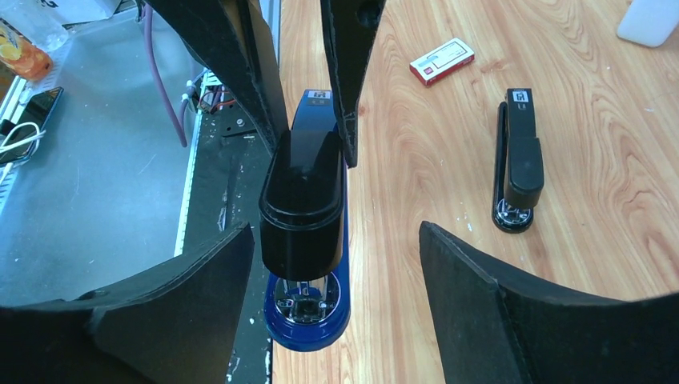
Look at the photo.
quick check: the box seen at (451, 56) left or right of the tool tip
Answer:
right
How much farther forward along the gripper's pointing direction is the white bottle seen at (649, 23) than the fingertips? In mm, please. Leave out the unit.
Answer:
282
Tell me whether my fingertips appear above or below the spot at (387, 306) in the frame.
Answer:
above
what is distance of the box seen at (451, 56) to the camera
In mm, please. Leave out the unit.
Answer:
426
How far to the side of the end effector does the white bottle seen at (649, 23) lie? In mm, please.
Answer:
right by 333
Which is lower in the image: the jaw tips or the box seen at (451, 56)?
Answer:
the jaw tips
